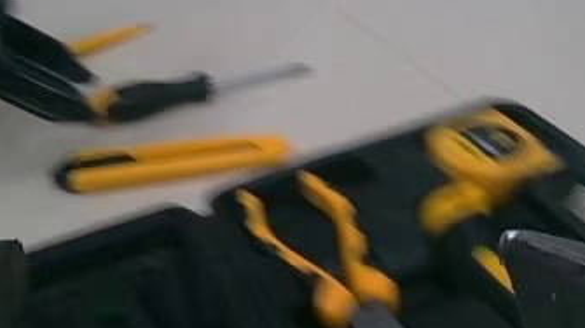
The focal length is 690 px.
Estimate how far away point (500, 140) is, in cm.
34.4
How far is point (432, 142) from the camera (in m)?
0.35
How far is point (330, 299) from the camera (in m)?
0.28
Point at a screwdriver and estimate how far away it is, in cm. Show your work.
Pixel: (124, 103)
Opposite edges: (95, 111), (288, 63)
Size in pixels = sqrt((288 - 95)**2 + (111 - 63)**2) = 199 px
Physical size ~ 14.5 cm
Distance from the camera = focal length * physical size / size in pixels = 690 * 14.5 / 199 = 50.3 cm
